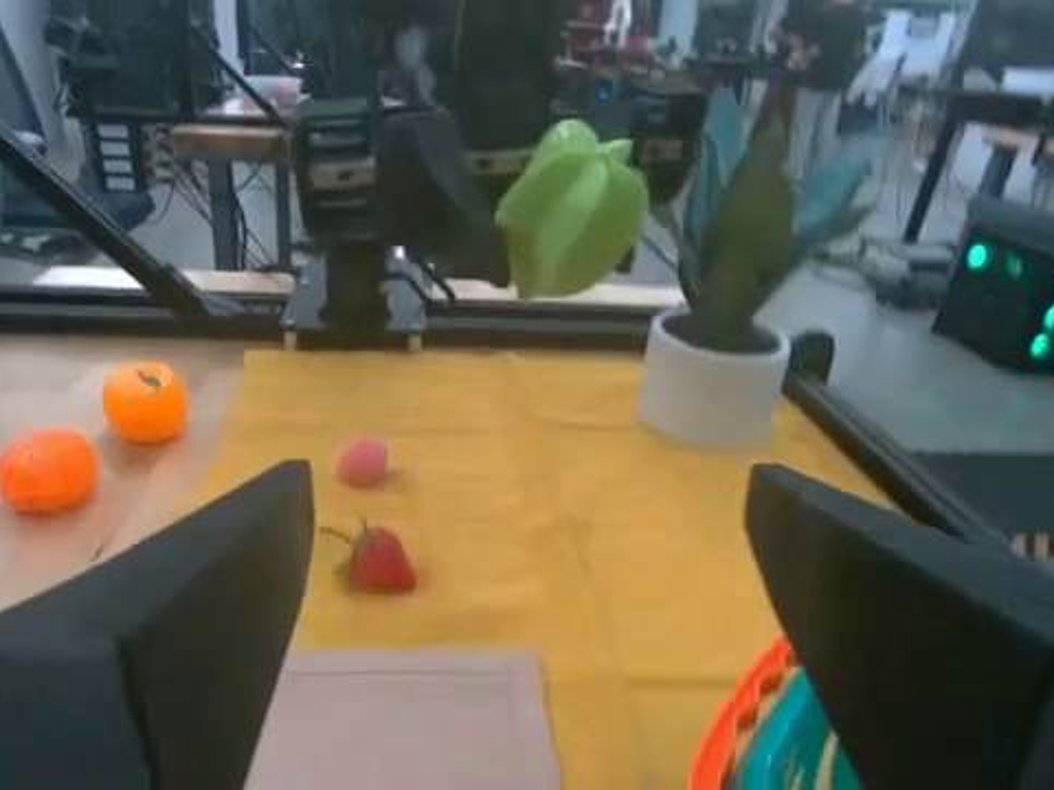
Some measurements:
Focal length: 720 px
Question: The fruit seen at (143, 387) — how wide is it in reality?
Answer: 5.0 cm

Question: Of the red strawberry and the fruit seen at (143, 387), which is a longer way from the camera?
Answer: The fruit

